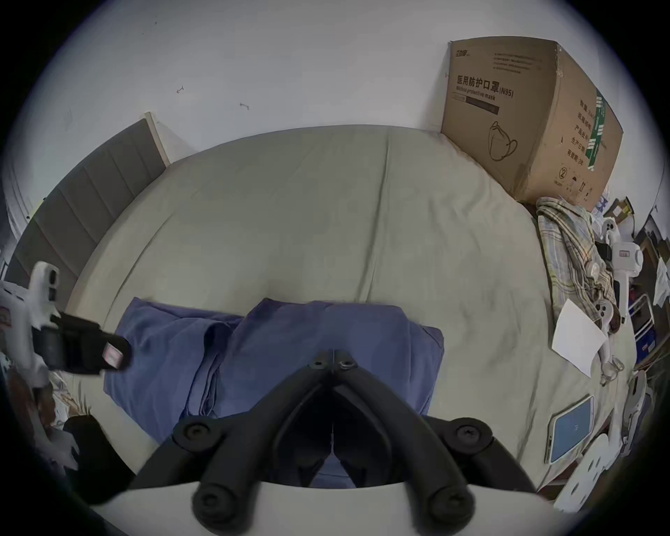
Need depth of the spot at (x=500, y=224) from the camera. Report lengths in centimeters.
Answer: 29.8 cm
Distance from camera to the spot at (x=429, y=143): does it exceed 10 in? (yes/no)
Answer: Yes
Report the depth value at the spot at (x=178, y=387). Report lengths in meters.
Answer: 0.149 m
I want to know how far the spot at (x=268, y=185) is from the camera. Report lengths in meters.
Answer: 0.402 m
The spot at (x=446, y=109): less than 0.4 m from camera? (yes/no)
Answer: No
